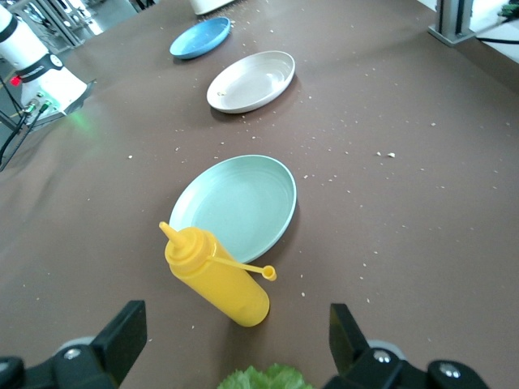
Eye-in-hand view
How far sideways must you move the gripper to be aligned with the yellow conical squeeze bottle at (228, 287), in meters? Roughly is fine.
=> left by 0.02
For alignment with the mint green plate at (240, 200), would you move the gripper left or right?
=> left
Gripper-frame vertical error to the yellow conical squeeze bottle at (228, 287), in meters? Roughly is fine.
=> down by 0.04
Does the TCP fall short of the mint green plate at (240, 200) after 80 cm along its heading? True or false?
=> false
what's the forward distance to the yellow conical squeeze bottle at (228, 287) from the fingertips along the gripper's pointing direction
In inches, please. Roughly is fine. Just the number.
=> 5
